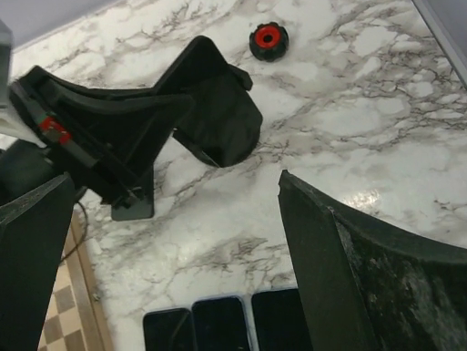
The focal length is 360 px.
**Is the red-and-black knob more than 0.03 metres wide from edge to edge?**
Yes

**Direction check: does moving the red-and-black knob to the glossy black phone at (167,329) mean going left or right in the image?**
Left

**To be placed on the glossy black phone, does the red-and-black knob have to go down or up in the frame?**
Down

